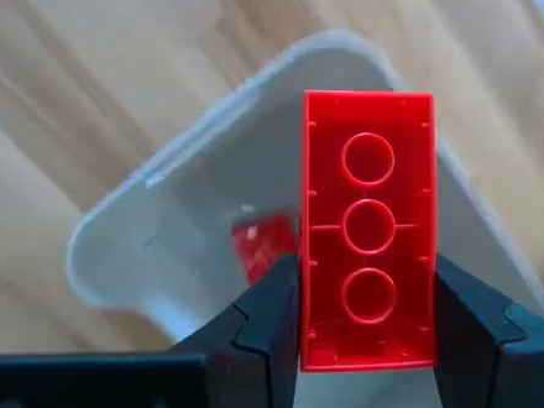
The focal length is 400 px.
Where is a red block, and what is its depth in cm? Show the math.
Pixel: (367, 233)
Endpoints: (368, 93), (368, 370)
Apparent span = 370 - 93 = 277 px
Physical span ≈ 6.2 cm
Depth = focal length · physical span / apparent span = 400 · 6.2 / 277 = 9.0 cm
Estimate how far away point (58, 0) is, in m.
0.198
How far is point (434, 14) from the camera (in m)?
0.228
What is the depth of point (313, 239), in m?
0.090
